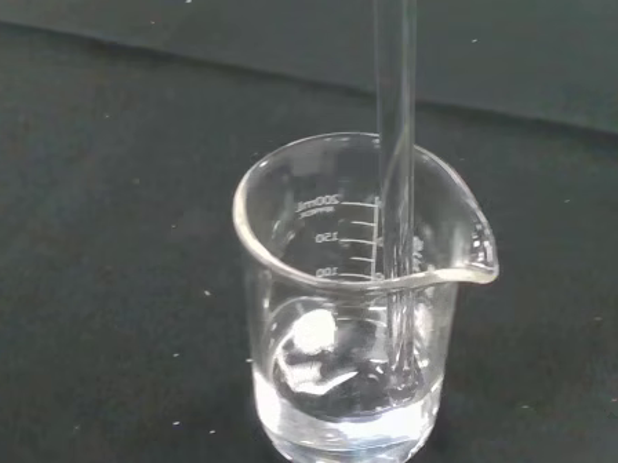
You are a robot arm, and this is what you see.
Who's farther from the camera here, the surface at column 326, row 281 or the surface at column 442, row 420?
Options: the surface at column 326, row 281 | the surface at column 442, row 420
=> the surface at column 442, row 420
Depth estimate for the surface at column 395, row 178, please.
Options: 26.7 centimetres | 5.7 centimetres | 12.3 centimetres | 57.6 centimetres
=> 26.7 centimetres
From where this photo was taken, how far away is the surface at column 380, row 325?
Options: 7.4 centimetres | 4.0 centimetres | 25.5 centimetres | 13.7 centimetres
=> 25.5 centimetres
From where this photo was taken, how far away is the surface at column 7, row 62?
Options: 207.1 centimetres | 98.1 centimetres | 46.5 centimetres
=> 46.5 centimetres
